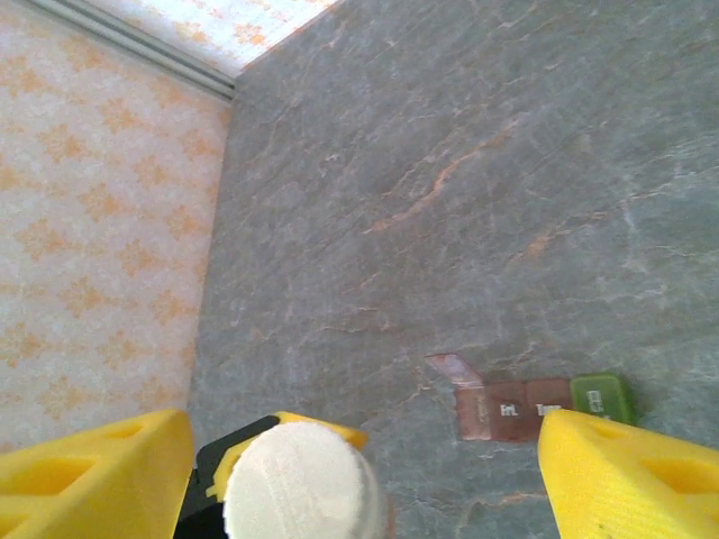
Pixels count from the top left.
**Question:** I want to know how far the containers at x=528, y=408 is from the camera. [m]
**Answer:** 0.282

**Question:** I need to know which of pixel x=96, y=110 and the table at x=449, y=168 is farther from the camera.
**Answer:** pixel x=96, y=110

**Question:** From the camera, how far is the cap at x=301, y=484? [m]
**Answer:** 0.125

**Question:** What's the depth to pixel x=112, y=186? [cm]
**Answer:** 67.0

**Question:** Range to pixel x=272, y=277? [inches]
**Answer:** 22.2

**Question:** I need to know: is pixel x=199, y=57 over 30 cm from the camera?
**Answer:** yes

